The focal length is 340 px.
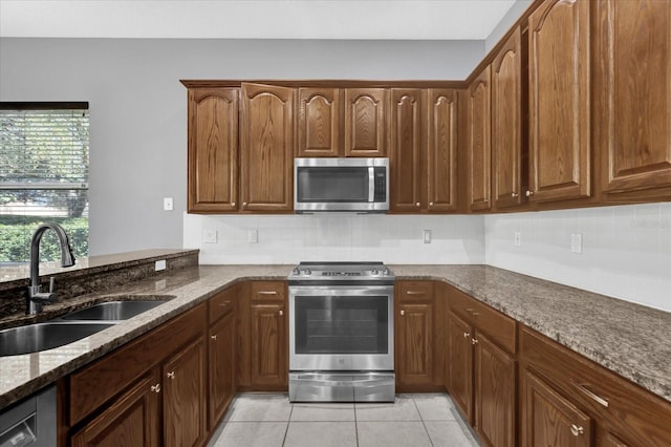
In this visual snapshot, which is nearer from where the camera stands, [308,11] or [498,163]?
[498,163]

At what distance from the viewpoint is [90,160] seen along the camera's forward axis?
3.13 meters

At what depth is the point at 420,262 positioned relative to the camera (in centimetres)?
308

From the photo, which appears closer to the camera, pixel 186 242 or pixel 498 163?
pixel 498 163

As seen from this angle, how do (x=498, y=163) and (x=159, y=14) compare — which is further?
(x=159, y=14)

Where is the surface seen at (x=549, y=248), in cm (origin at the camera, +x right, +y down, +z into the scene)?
(134, 15, 212)

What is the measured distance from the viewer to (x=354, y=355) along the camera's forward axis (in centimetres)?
243

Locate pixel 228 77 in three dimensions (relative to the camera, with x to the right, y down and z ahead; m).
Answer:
(-1.00, -1.36, 3.16)

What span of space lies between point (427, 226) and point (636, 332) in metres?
2.00

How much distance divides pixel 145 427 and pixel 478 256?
9.05ft

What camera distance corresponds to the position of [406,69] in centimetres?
315

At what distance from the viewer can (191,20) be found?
2.87 m

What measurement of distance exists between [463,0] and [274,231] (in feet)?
7.91

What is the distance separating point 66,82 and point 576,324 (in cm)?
421

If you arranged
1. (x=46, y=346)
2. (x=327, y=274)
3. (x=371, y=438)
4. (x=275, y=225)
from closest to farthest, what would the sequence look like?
1. (x=46, y=346)
2. (x=371, y=438)
3. (x=327, y=274)
4. (x=275, y=225)

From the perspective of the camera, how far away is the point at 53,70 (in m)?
3.14

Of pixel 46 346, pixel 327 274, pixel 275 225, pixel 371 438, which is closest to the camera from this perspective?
pixel 46 346

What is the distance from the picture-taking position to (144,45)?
3.15m

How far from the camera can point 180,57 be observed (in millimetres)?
3160

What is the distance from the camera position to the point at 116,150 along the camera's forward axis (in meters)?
3.14

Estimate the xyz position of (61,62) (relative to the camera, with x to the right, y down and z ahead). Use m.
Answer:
(-2.54, -1.49, 3.14)

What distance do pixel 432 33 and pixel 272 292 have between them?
2.63m

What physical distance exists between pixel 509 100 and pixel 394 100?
95 centimetres
